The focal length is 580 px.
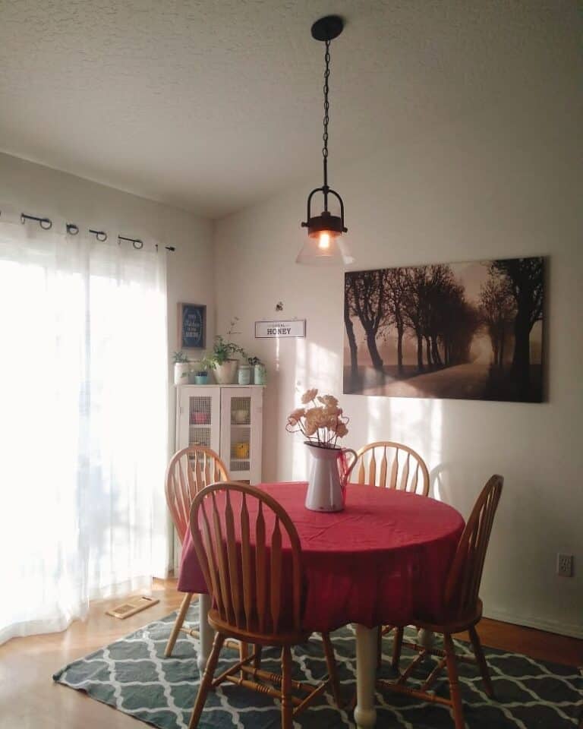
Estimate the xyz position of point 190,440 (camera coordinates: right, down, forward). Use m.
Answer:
(-0.66, 0.50, 3.80)

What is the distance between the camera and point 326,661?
107 inches

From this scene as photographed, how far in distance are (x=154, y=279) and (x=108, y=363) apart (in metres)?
0.66

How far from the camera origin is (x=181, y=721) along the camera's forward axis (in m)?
2.28

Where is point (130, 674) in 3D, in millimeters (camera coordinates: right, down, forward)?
(-723, 1391, 2611)

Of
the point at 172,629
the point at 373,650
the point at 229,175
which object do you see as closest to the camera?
the point at 373,650

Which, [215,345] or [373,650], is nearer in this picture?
[373,650]

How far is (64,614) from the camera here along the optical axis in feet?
10.2

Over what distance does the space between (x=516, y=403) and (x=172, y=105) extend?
7.75 ft

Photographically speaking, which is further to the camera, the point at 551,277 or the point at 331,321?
the point at 331,321

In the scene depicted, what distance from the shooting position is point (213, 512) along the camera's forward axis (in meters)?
2.16

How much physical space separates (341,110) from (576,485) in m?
2.33

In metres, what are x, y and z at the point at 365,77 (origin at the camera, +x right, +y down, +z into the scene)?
(0.35, -1.36, 2.77)

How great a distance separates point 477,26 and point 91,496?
3062 millimetres

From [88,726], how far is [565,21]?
3430 mm

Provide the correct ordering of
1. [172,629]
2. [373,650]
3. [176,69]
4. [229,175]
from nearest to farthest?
[373,650] < [176,69] < [172,629] < [229,175]

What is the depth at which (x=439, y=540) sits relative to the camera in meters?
2.14

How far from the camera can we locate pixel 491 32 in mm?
2496

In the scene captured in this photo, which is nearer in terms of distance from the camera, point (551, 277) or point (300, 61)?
point (300, 61)

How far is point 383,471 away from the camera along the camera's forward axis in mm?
3275

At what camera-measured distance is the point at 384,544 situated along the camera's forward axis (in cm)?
205

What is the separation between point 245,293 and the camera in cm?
425

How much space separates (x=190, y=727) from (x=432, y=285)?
2.54 m
